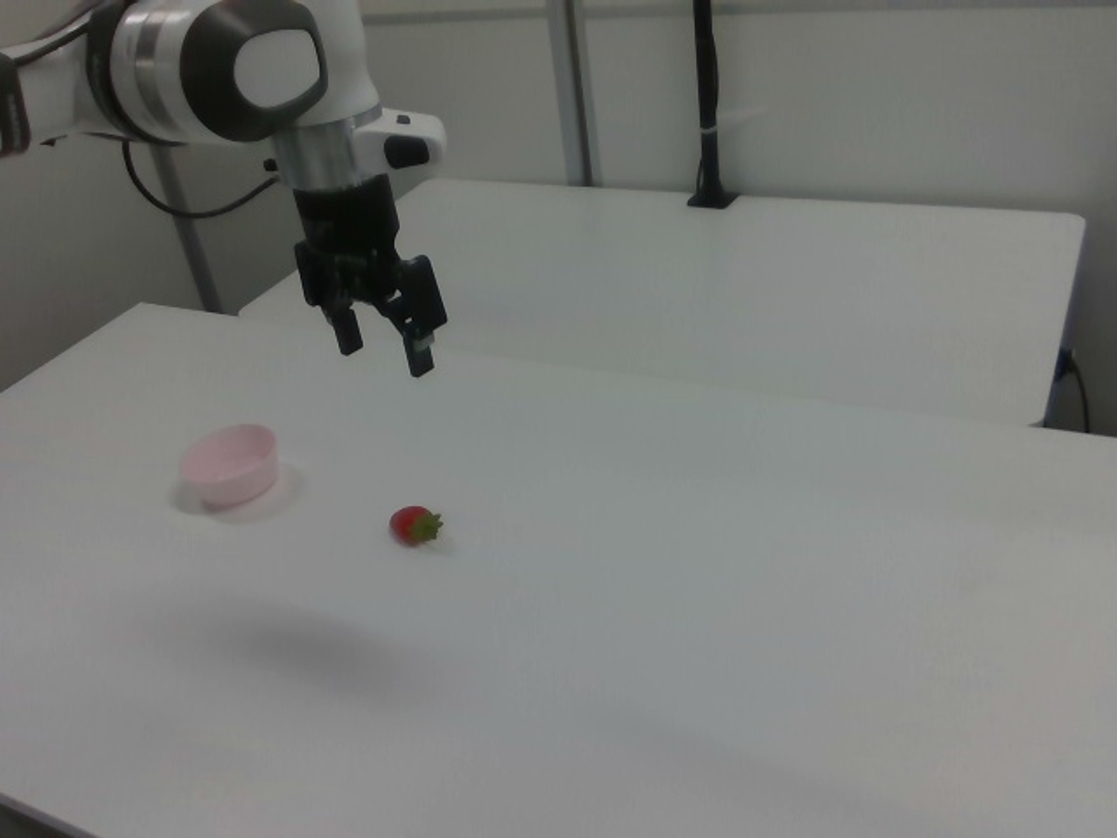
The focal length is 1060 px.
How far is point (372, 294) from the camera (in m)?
0.852
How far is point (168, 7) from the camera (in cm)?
69.2
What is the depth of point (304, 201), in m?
0.815
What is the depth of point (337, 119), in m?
0.775
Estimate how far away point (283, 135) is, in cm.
78.0
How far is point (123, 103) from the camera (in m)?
0.715
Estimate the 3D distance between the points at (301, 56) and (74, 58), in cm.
15.5
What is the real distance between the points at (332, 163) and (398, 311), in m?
0.130
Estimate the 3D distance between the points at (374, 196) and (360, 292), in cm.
8.9
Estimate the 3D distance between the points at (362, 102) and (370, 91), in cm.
1.6
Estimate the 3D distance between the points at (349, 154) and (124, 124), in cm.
15.5
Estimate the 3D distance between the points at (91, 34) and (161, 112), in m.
0.081
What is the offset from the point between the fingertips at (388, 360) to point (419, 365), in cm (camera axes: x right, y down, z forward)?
3.3, 0.7, -4.1
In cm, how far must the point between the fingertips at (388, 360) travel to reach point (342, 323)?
5.3
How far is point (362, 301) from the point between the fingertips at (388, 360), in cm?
6.3
